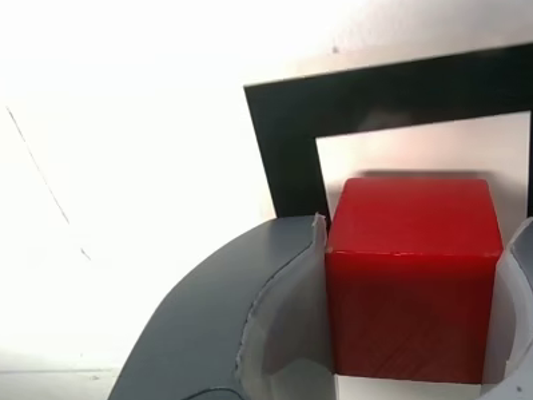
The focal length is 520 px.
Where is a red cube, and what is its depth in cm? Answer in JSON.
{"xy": [413, 250], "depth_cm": 11.5}
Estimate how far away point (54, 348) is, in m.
0.228
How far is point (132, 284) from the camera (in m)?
0.200
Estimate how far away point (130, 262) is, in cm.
19.5
